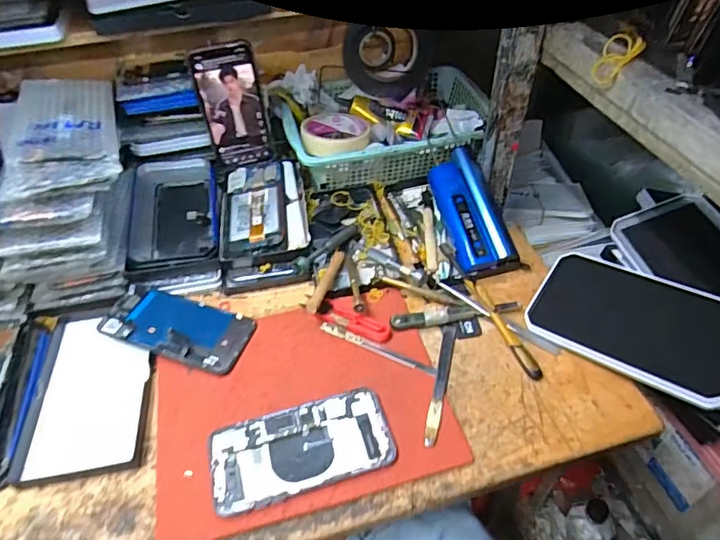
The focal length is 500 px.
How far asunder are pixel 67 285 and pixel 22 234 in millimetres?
80

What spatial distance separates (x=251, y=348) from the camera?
492 millimetres

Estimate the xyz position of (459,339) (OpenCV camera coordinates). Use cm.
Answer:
(9.9, 6.9, 49.4)

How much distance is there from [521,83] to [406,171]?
0.19 m

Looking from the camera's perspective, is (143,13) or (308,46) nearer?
(143,13)

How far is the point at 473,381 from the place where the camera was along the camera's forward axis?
462mm

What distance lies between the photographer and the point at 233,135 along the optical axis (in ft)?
2.02

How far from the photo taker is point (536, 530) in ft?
2.88

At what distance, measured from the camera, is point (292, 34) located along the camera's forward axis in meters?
0.65

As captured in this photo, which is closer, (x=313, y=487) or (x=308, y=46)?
(x=313, y=487)

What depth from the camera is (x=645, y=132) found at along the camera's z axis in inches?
14.82

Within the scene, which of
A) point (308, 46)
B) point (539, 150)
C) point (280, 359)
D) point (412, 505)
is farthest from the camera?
point (539, 150)

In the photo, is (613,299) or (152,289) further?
(152,289)

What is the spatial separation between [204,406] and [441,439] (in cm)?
21.3

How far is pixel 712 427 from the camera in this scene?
41.2cm

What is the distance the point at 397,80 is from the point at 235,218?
1.001ft

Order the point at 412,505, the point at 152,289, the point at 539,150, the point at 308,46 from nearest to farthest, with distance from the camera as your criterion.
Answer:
1. the point at 412,505
2. the point at 152,289
3. the point at 308,46
4. the point at 539,150

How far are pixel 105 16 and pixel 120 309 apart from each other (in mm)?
303

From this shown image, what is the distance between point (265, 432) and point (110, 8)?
450 millimetres

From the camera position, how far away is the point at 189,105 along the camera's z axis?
0.59 metres

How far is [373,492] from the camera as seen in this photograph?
1.306ft

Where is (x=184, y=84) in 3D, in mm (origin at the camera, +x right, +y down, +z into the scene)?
(-203, -213, 577)

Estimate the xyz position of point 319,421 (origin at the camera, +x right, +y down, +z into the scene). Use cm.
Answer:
(-3.6, 13.2, 43.5)
